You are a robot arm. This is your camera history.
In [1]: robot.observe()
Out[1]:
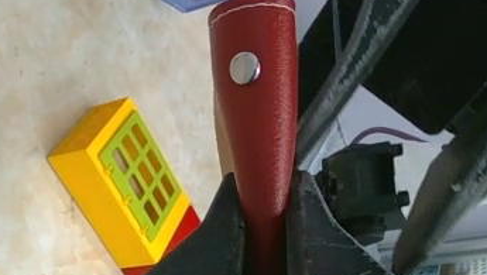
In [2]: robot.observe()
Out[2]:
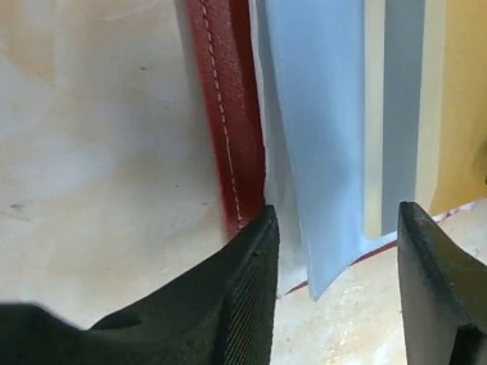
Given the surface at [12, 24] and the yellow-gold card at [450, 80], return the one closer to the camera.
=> surface at [12, 24]
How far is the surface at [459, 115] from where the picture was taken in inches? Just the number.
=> 6.4
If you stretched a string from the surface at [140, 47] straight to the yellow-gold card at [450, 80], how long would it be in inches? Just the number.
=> 3.4
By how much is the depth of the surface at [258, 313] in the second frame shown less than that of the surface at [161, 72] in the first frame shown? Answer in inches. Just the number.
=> 16.3
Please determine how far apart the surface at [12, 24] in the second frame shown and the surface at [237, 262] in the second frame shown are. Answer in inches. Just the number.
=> 2.5
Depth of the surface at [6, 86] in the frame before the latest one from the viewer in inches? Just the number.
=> 14.5
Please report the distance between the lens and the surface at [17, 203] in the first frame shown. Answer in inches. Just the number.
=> 14.2
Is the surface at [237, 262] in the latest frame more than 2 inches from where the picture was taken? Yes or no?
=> Yes.
